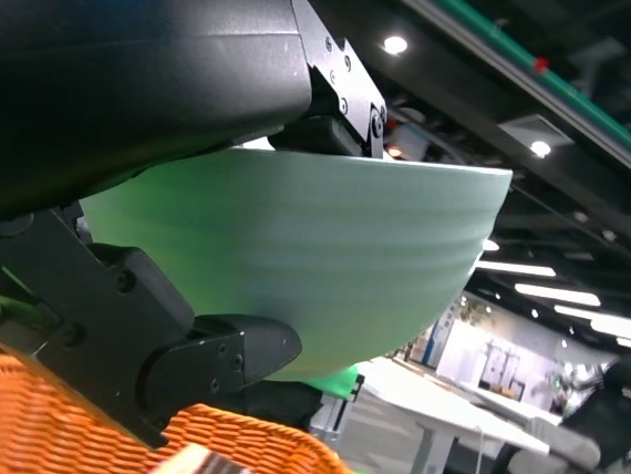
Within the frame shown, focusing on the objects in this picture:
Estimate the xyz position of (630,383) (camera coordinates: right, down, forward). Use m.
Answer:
(1.272, 0.592, 1.719)

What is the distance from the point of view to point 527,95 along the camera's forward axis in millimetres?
3452

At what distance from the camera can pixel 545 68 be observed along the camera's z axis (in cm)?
302.4

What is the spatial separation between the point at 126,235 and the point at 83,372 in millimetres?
52

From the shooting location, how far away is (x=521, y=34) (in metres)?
3.13

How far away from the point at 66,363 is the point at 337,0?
3.47 meters

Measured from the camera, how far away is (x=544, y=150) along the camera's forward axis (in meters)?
3.65

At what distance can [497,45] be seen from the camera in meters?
2.96

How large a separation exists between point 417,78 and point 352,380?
3051mm

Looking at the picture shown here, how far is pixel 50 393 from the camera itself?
1.024 feet

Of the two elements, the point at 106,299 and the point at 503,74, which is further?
the point at 503,74

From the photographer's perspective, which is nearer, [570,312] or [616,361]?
[616,361]

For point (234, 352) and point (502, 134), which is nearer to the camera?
point (234, 352)

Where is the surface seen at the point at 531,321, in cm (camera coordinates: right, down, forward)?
(246.4, 96.3, 488.6)

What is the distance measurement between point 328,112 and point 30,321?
0.07 meters

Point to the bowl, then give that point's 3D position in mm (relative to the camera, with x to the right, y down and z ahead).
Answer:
(327, 253), at (3, 4, 98)

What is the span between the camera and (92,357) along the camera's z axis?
0.215 ft

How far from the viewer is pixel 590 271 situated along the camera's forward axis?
16.623 ft
